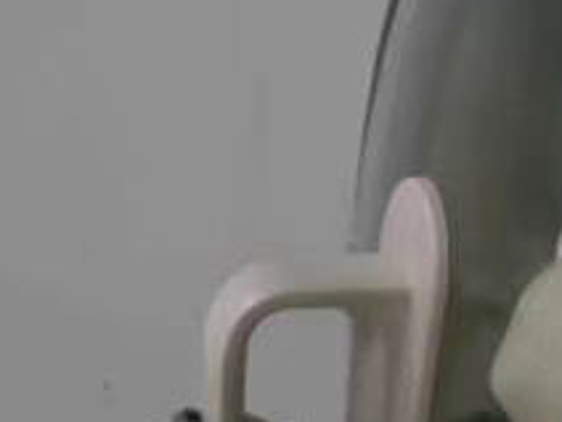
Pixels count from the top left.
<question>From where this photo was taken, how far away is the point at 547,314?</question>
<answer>approx. 25.6 centimetres</answer>
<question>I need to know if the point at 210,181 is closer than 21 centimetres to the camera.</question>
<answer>no</answer>
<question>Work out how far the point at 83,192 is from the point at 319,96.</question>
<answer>approx. 14.8 centimetres</answer>
